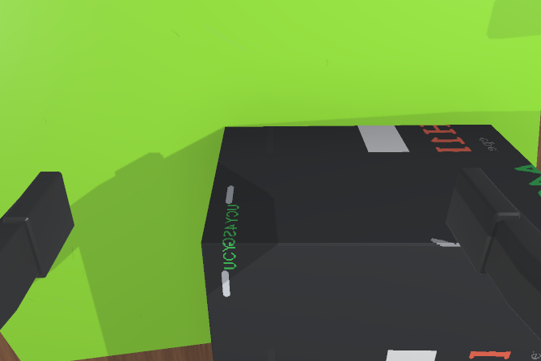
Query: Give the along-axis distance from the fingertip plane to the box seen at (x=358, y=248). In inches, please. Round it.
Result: Approximately 1 inch
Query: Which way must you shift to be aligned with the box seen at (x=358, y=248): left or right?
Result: Right
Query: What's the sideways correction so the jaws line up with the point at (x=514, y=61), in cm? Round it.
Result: Right: 13 centimetres
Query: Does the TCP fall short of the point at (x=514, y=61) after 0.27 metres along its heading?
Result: No
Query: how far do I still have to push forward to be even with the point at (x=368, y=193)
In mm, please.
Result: Approximately 57 millimetres
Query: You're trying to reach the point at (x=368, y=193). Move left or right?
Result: Right
